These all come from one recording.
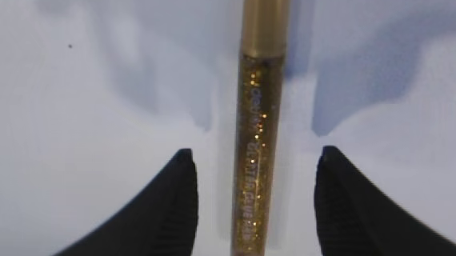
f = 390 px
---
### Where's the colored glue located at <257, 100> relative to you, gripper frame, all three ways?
0.001 m right, 0.017 m up, 0.007 m forward.

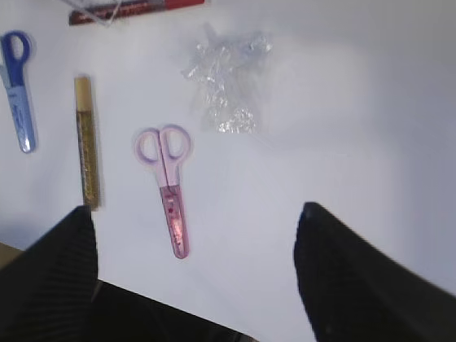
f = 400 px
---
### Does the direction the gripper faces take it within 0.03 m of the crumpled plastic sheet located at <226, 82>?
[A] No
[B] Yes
[A] No

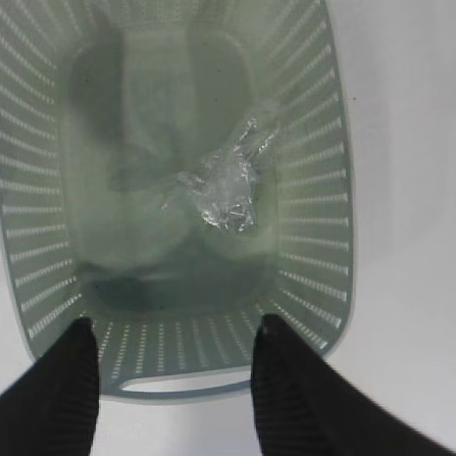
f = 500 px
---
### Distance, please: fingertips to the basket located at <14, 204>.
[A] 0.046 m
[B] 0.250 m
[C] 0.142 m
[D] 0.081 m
[C] 0.142 m

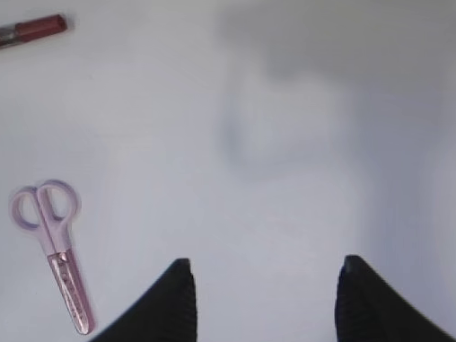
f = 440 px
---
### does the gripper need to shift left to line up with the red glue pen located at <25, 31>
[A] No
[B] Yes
[B] Yes

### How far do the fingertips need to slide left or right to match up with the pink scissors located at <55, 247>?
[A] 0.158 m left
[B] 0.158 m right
[A] 0.158 m left

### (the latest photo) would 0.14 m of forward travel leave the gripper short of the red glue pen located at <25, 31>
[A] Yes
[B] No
[A] Yes

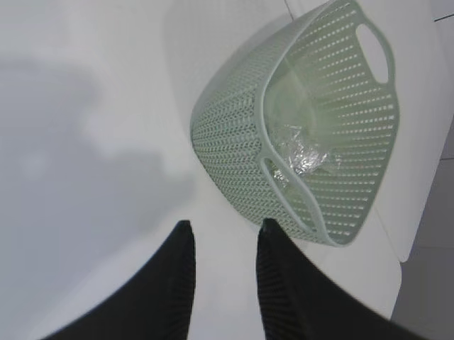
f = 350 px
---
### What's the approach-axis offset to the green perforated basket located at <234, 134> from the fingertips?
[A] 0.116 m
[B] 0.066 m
[A] 0.116 m

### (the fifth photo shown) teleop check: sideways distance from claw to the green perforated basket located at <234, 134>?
0.008 m right.

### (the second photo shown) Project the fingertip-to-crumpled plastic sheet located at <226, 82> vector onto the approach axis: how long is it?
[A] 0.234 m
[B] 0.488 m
[A] 0.234 m

